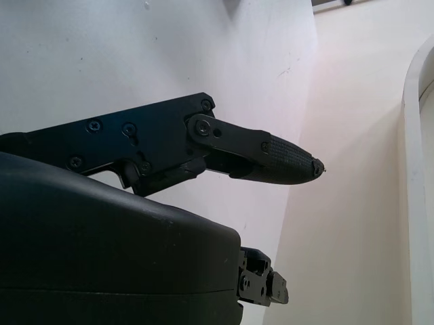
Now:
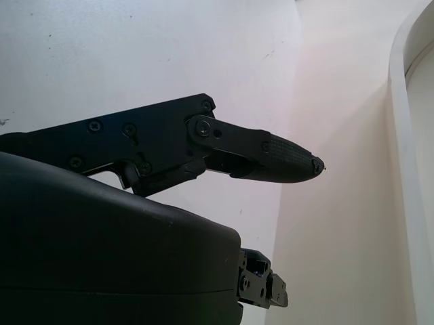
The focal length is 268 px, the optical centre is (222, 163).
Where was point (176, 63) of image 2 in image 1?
[195, 79]
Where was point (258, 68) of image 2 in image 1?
[273, 83]
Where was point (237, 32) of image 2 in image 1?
[256, 48]
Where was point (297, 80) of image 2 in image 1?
[311, 94]
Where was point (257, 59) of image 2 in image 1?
[273, 74]
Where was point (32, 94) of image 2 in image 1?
[63, 108]
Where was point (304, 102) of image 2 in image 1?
[316, 117]
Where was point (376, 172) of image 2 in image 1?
[383, 193]
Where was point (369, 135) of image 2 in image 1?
[380, 155]
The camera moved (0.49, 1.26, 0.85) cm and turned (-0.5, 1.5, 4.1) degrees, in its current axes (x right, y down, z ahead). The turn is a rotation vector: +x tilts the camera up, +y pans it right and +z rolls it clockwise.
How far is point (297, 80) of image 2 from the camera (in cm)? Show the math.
Same point in image 1: (311, 94)
Lens distortion: small
With the camera's turn undone = (311, 94) rotated by (0.5, -1.5, -4.1) degrees = (298, 86)
Parallax in y = 86 - 80 = 6 px, too small to triangulate
Depth ≈ 61.4 cm
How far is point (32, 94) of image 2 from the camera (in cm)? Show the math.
Same point in image 1: (63, 108)
Lens distortion: small
With the camera's turn undone = (63, 108) rotated by (0.5, -1.5, -4.1) degrees = (49, 117)
Parallax in y = 117 - 94 = 23 px
Pixels from centre = 117 - 163 = -46 px
Depth = (focal length × move down - pixels from centre × move ahead) / parallax = (268 × 1.26 - (-46) × 0.85) / 23 = (337.68 - (-39.1)) / 23 = 376.78 / 23 = 16.4 cm
